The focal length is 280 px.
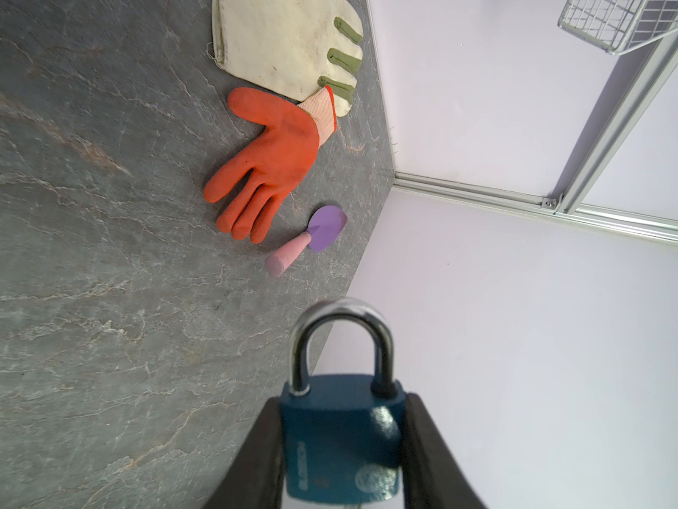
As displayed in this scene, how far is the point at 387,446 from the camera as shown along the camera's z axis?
0.081 metres

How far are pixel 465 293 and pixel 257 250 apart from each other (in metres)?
0.486

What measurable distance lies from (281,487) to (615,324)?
0.728 m

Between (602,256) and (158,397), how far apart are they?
0.814 meters

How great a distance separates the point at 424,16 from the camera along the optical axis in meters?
0.450

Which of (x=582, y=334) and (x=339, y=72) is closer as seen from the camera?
(x=339, y=72)

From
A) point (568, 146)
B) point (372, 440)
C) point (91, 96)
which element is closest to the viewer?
point (372, 440)

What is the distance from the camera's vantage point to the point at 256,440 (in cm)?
7.3

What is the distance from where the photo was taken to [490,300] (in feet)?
2.058

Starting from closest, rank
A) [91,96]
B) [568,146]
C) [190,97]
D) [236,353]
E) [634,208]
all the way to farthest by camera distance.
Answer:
[91,96], [190,97], [236,353], [568,146], [634,208]

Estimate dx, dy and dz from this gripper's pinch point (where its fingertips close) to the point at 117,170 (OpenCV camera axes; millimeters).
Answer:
(-160, -107, 111)

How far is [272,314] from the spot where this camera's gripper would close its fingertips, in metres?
0.347

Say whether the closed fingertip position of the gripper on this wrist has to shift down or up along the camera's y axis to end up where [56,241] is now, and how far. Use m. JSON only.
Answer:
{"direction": "up", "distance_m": 0.058}

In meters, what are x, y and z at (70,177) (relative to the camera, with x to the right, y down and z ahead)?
(-0.176, -0.047, 0.184)

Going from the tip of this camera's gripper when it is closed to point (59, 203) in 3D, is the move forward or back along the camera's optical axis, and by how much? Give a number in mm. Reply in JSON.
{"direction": "forward", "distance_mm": 88}

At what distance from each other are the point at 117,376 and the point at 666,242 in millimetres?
924

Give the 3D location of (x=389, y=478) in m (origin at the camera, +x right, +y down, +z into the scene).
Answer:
(0.014, 0.059, 0.082)

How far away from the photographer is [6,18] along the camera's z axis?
0.145 metres

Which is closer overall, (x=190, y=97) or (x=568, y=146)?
(x=190, y=97)

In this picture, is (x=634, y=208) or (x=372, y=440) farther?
(x=634, y=208)

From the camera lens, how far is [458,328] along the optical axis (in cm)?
62.2

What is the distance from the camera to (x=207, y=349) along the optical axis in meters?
0.329

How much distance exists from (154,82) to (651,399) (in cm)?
82.5

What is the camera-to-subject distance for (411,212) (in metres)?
0.746

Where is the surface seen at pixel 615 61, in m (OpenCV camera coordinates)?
(0.393, -0.258, 0.406)

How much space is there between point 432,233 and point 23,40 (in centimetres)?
69.4

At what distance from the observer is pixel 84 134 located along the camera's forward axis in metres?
0.185
